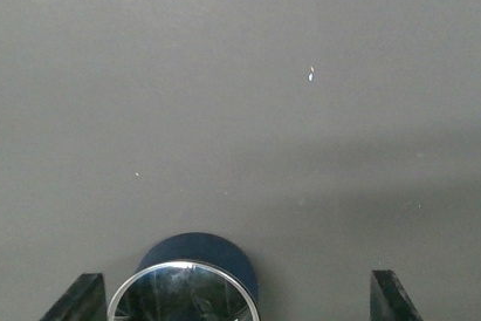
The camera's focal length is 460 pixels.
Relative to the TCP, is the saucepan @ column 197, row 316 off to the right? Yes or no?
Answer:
No.
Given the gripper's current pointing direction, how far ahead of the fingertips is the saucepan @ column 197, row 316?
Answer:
33.3 centimeters.
